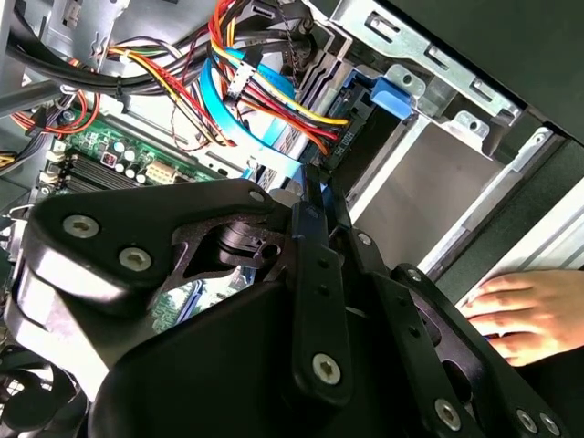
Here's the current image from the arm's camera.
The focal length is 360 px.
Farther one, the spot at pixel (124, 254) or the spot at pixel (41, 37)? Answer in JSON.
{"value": "spot at pixel (41, 37)"}
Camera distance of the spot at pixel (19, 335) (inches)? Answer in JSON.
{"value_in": 3.0}
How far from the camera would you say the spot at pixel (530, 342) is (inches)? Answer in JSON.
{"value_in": 14.1}
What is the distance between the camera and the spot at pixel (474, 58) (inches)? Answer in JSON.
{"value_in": 4.9}
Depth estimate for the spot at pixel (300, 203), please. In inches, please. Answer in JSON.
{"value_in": 4.8}
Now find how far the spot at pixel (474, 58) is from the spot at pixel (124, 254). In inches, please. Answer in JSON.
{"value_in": 5.0}
